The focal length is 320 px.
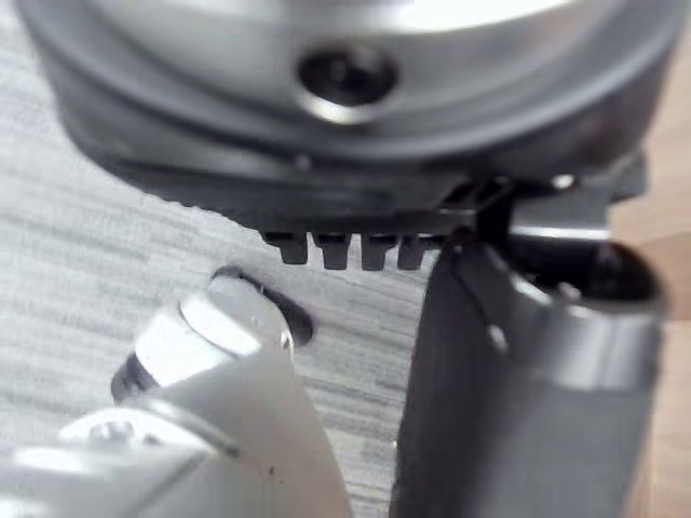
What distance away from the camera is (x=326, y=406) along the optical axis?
598mm

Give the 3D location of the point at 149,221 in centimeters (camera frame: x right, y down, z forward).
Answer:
(-34.5, -9.2, 53.2)

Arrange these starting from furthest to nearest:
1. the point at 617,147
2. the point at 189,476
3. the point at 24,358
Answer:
the point at 24,358
the point at 189,476
the point at 617,147

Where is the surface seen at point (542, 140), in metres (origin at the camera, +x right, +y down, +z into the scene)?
(0.025, -0.019, 0.044)

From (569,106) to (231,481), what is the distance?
120 mm

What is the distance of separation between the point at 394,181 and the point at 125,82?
0.130ft

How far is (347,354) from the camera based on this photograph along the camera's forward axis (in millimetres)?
614

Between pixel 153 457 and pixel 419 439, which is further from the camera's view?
pixel 153 457

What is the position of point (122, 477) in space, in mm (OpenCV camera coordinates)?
(-56, 48, 77)

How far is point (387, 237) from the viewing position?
98mm

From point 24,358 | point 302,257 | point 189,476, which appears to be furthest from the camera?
point 24,358

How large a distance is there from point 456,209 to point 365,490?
27.07 inches

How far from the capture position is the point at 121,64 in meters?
0.042

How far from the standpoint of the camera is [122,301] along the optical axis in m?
0.516

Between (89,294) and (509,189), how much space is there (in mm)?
636

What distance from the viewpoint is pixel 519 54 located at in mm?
39

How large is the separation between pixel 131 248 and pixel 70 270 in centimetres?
8.9

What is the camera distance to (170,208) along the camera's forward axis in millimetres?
542

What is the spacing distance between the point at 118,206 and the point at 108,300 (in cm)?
15.2

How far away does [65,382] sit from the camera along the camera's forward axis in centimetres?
49.1

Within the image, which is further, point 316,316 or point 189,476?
point 316,316

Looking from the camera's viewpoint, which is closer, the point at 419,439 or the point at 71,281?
the point at 419,439

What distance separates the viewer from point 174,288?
0.536 m
